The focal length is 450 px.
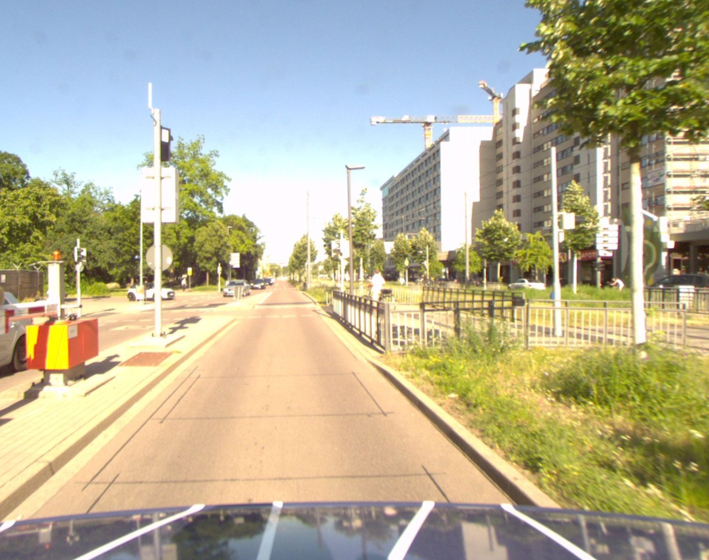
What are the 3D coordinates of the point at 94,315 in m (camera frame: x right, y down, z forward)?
(-12.51, 1.69, 19.40)

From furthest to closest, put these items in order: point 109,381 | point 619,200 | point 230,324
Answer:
point 619,200
point 230,324
point 109,381

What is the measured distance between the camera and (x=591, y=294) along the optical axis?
2726 centimetres

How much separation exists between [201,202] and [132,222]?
41.4ft

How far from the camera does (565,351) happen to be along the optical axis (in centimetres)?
903

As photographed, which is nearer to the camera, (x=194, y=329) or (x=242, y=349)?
(x=242, y=349)

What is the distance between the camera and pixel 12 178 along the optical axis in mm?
64336

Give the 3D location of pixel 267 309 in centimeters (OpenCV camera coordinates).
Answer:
(-462, 146, 2194)

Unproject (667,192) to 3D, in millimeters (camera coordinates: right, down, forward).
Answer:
(36740, -10627, 62220)

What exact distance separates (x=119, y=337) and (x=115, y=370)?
600 cm

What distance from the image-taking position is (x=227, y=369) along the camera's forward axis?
7.78 meters

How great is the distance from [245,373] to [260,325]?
7506 millimetres

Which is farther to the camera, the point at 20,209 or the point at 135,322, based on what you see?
the point at 20,209

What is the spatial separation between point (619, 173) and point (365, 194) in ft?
189

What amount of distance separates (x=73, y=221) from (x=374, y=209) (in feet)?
113

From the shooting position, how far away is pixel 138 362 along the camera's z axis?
7.55m

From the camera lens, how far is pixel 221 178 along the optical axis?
191 feet

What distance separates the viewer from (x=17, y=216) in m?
27.1

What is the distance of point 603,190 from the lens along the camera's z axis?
69.8 meters

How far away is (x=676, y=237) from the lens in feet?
148

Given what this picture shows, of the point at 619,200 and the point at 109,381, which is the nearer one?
the point at 109,381

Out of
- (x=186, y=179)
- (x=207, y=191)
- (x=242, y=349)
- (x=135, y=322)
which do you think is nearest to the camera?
(x=242, y=349)

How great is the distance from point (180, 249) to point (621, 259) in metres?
56.3
